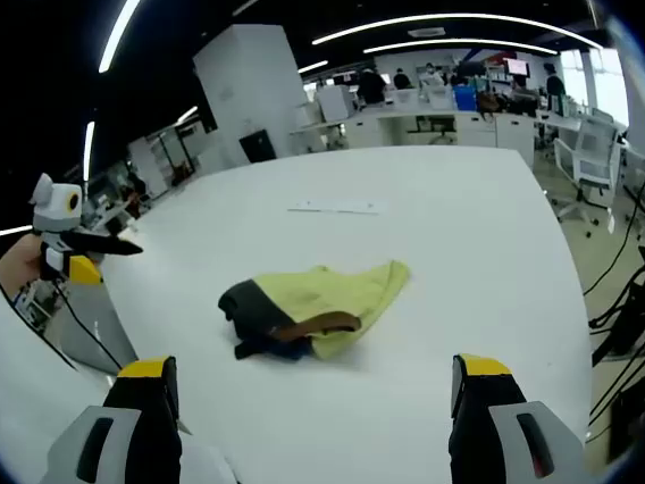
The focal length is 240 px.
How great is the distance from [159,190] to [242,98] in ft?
11.807

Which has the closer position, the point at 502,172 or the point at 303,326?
the point at 303,326

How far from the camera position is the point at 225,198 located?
41.96 inches

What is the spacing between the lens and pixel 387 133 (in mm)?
2400

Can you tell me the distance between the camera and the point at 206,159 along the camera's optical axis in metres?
2.137

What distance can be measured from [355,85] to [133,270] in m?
4.942

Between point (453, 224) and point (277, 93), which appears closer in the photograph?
point (453, 224)

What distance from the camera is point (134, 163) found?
420.7 centimetres

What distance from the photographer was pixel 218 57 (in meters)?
2.482

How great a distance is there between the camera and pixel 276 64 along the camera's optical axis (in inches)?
108.68

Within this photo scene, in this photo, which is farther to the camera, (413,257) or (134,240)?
(134,240)

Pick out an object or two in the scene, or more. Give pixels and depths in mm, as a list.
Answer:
- crumpled garment [311, 305]: 302 mm

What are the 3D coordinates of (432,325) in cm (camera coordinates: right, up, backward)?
(14.8, -11.0, -28.5)

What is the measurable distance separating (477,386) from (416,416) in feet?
0.607

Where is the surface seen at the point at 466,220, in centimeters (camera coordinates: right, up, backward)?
(30.4, 4.8, -44.4)

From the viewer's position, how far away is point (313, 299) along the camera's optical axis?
12.03 inches

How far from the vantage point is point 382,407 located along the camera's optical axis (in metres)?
0.216

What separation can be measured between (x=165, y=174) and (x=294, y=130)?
13.672 feet
